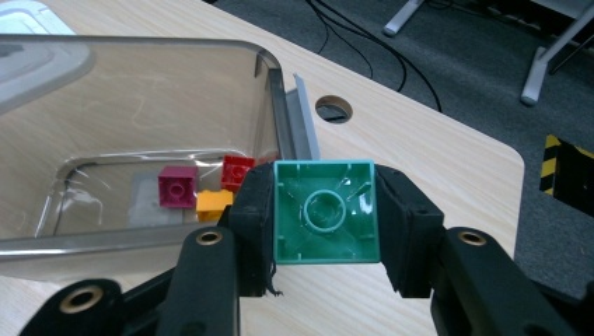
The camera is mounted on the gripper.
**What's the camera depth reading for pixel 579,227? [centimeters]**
approximately 114.1cm

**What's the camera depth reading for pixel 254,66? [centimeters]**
approximately 25.1cm

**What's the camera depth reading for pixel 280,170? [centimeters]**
approximately 9.7cm

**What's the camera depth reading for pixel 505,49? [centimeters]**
approximately 171.0cm

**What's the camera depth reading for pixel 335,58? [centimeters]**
approximately 146.4cm

